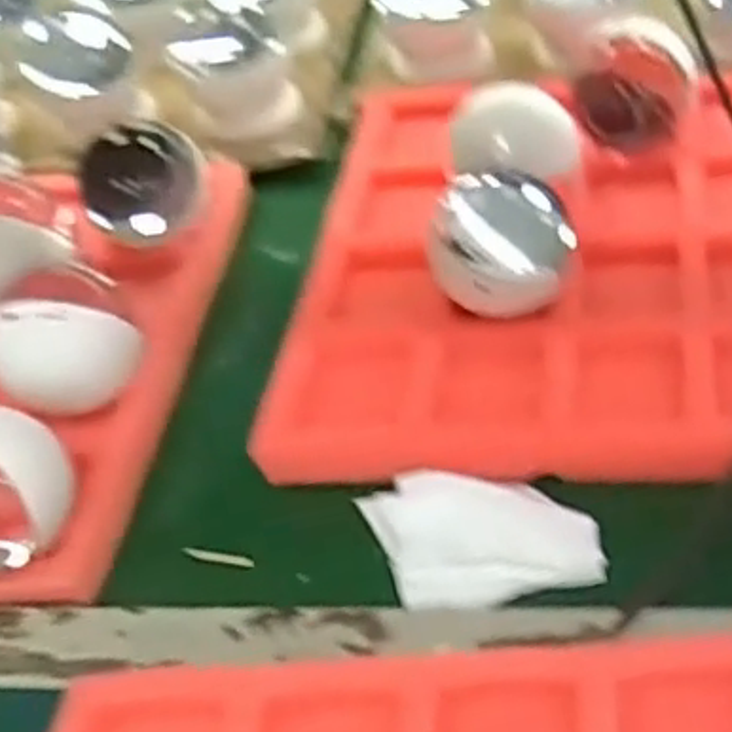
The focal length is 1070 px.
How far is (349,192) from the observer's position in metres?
0.680

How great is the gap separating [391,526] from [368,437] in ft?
0.160

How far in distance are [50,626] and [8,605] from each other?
0.098 feet

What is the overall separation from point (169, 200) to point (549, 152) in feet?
0.764

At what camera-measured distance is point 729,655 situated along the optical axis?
0.395m

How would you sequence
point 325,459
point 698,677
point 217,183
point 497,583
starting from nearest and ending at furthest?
point 698,677 < point 497,583 < point 325,459 < point 217,183

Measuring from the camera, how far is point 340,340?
57.4cm

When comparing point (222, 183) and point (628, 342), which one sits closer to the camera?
point (628, 342)

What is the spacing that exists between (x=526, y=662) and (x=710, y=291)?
247mm

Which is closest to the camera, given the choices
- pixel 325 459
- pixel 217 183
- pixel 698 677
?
pixel 698 677

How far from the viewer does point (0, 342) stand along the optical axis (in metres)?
0.567

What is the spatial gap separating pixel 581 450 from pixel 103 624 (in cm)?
23.3

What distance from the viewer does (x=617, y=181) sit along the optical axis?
637 millimetres

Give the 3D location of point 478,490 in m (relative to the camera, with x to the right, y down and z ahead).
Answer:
(0.054, 0.059, 0.504)

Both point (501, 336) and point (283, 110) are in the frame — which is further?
point (283, 110)

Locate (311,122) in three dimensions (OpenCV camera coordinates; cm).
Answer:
(-3.5, -16.9, 76.4)

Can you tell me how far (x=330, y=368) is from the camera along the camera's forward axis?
1.830 feet

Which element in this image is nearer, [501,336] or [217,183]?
[501,336]

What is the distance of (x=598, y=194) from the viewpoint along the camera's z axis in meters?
0.635

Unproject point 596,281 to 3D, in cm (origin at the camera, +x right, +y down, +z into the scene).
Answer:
(12.8, -4.7, 58.3)

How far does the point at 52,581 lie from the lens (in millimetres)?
524

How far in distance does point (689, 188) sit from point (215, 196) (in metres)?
0.295

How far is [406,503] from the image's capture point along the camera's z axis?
20.03 inches
